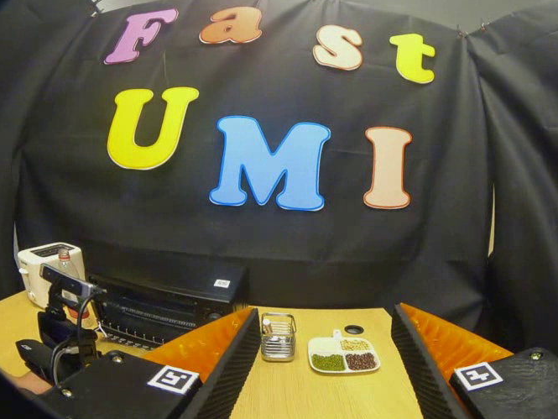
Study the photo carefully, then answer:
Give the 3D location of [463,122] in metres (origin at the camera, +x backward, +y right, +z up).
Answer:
(-0.752, 0.653, 0.357)

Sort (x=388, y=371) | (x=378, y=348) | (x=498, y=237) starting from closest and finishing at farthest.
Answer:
(x=388, y=371)
(x=378, y=348)
(x=498, y=237)

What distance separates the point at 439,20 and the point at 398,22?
31.4 cm

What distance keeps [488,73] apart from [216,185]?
1.147 metres

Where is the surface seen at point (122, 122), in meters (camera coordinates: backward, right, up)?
(-0.805, -0.578, 0.338)

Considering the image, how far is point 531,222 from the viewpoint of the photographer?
0.531 m

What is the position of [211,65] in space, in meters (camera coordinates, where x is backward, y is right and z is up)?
(-0.801, -0.259, 0.563)

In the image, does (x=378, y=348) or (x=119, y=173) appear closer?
(x=378, y=348)

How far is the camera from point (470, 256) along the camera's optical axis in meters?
0.736

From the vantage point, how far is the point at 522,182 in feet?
1.887

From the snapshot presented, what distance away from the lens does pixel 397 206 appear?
0.787m

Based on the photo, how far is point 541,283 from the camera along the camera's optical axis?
46.0 cm

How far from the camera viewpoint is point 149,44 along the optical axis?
791mm

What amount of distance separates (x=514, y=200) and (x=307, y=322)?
2.531 feet

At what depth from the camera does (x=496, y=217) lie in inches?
27.50

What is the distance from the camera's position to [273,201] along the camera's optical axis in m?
0.804

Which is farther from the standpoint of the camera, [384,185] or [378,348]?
[384,185]

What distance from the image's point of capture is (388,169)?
78.6 cm

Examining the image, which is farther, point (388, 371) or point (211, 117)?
point (211, 117)

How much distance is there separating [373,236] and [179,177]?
25.41 inches

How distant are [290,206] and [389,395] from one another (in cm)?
61.7

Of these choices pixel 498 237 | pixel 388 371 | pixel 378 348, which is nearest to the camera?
pixel 388 371

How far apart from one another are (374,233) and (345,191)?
0.574 feet
